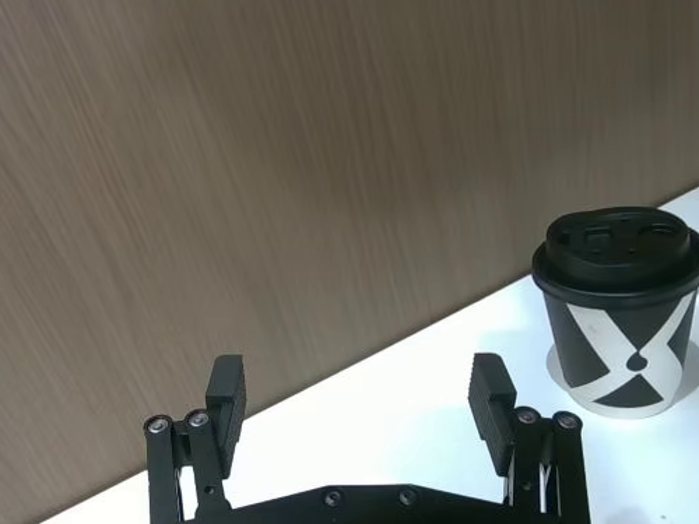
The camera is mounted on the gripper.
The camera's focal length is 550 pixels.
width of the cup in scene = 80 mm
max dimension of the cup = 123 mm
